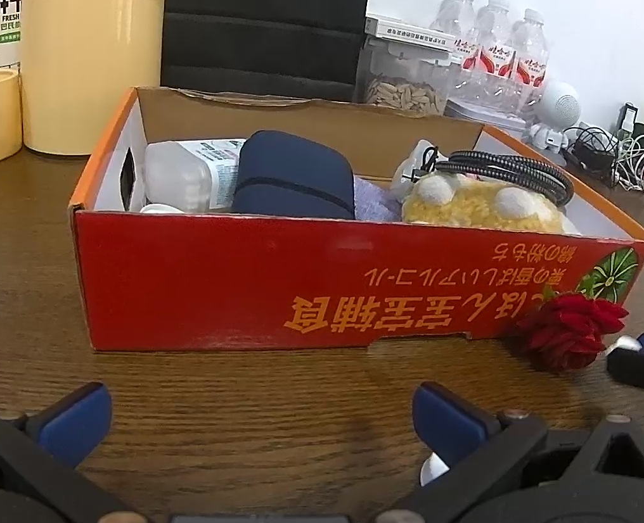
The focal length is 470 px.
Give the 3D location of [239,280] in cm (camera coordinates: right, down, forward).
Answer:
(-3.3, 0.8, 18.6)

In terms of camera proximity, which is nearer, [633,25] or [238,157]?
[238,157]

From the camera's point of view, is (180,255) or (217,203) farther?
(217,203)

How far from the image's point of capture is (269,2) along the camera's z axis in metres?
0.474

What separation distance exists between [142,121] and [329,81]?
0.257 m

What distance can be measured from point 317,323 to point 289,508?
85 millimetres

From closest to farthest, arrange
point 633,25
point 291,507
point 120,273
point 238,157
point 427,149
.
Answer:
point 291,507 → point 120,273 → point 238,157 → point 427,149 → point 633,25

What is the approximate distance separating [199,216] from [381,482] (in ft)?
0.394

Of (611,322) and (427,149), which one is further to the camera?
(427,149)

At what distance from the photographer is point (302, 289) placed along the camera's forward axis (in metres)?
0.196

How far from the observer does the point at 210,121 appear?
36.6 centimetres

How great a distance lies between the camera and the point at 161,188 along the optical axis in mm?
291

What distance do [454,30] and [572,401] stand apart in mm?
550

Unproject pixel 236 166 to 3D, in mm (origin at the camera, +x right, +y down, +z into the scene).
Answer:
(-53, -60, 291)

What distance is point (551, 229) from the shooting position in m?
0.240

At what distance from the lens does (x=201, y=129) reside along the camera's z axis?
0.368m

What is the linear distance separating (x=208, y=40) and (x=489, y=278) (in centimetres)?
42.2

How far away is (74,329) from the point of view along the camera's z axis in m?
0.201

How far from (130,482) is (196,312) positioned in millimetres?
76

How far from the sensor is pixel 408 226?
0.190m

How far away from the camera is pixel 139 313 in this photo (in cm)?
18.4

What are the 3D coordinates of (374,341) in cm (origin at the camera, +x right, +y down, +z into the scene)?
(2.7, 4.0, 23.5)

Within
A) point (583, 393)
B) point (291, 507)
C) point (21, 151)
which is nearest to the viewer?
point (291, 507)
